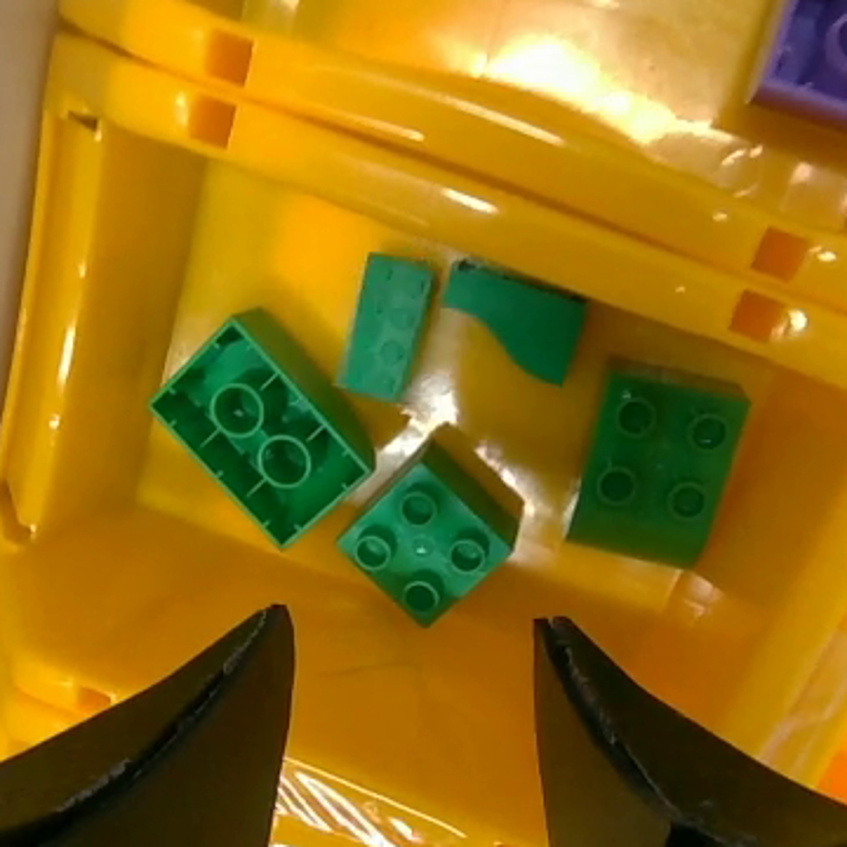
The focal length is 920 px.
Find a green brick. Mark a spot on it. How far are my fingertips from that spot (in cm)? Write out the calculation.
Where the fingertips would meet: at (409, 630), depth ≈ 14.9 cm
Green brick: at (248, 403), depth ≈ 22.1 cm
Ahead = object depth − fingertip depth = 22.1 − 14.9 = 7.2 cm
Right of the fingertips ≈ -4.1 cm
Down from the fingertips ≈ -4.6 cm
Straight-line distance = √(ahead² + right² + down²) = √(7.2² + (-4.1)² + (-4.6)²) = 9.5 cm
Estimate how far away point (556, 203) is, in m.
0.14
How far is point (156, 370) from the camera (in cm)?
23.0
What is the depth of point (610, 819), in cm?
8.3
